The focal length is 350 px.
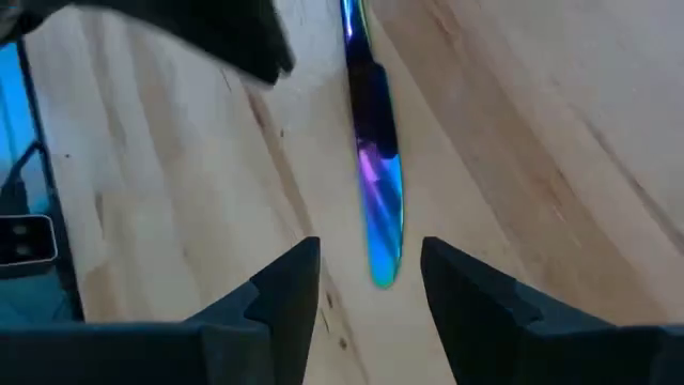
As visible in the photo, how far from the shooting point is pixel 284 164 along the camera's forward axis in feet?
0.628

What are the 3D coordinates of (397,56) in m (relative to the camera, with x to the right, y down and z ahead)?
(0.026, -0.065, 0.163)

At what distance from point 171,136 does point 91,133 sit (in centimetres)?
10.5

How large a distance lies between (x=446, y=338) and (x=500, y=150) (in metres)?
0.085

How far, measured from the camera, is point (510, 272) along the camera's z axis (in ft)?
0.449

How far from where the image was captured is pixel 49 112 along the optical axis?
0.323 m

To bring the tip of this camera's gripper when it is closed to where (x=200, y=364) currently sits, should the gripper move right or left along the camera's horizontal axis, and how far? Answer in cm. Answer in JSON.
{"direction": "left", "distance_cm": 2.5}

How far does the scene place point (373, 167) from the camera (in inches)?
6.51

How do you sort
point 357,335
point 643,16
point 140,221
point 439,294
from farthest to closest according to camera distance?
point 140,221, point 357,335, point 643,16, point 439,294

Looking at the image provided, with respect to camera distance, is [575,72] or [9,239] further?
[9,239]

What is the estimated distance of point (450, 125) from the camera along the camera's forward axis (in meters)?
0.150

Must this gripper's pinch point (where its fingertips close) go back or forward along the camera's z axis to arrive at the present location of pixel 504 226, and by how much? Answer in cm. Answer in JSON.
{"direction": "forward", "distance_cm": 2.9}

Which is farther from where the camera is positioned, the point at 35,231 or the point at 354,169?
the point at 35,231

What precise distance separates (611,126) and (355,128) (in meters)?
0.102

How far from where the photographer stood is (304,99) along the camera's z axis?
0.615 feet

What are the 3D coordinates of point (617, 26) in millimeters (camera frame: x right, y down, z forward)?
(99, -60, 124)

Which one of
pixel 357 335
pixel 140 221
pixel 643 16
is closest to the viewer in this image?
pixel 643 16

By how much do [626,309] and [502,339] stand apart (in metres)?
0.091

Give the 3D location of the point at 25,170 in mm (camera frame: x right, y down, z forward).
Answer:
(-294, -21, 317)

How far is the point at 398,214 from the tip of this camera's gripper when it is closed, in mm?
53

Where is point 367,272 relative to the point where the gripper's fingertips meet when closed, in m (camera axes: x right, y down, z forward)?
(0.001, 0.019, 0.057)

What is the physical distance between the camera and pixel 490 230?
141 mm

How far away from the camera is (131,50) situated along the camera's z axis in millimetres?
266

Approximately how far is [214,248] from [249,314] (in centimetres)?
16.8

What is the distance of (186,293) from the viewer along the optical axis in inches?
8.87

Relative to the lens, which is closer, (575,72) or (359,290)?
(575,72)
